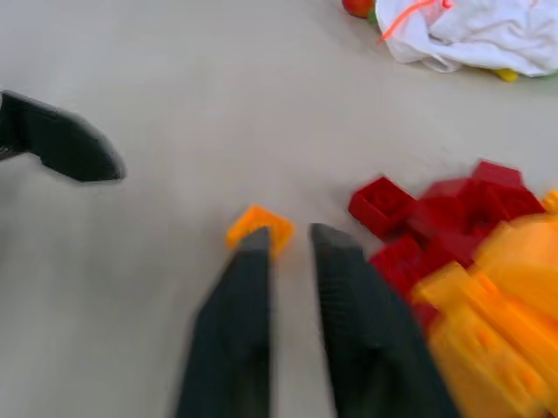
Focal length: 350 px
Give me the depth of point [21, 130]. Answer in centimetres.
16.1 cm
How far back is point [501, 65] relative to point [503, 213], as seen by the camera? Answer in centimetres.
20.0 cm
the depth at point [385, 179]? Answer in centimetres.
22.3 cm
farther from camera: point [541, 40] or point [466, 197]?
point [541, 40]
